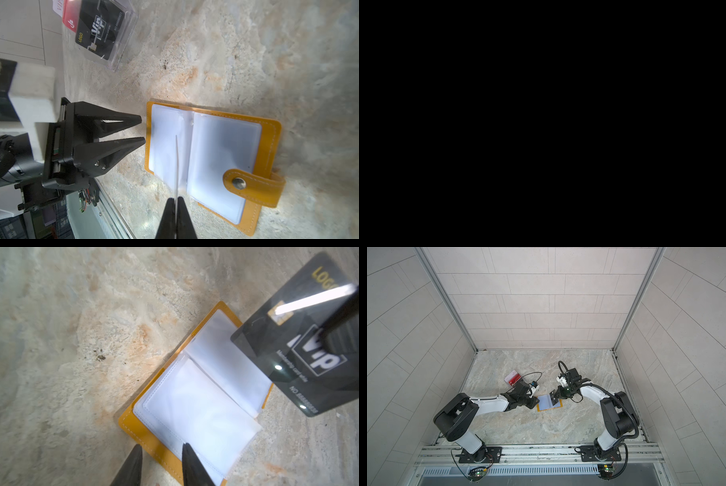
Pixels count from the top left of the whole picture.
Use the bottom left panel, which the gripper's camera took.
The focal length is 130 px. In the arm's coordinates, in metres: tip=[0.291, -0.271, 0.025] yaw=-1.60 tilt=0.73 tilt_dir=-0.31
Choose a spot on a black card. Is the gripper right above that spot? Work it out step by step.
Black card: pixel (300, 354)
Where the gripper would land: (156, 445)
Gap right in the picture ≈ 0.083 m
Gap up in the picture ≈ 0.059 m
Picture right, in the arm's axes = (cos(yaw), sin(yaw)) = (cos(-1.60), sin(-1.60)) = (-0.029, -1.000)
Picture up, in the arm's axes = (-sin(yaw), cos(yaw)) = (1.000, -0.029)
Move = gap right × picture right + gap up × picture up = 0.083 × (-0.029, -1.000) + 0.059 × (1.000, -0.029) = (0.057, -0.085) m
Target = tip + move = (0.291, -0.271) + (0.057, -0.085) = (0.348, -0.356) m
Length of the move = √(0.057² + (-0.085)²) = 0.102 m
Lined up (within 0.02 m)? 0.102 ≥ 0.02, so no
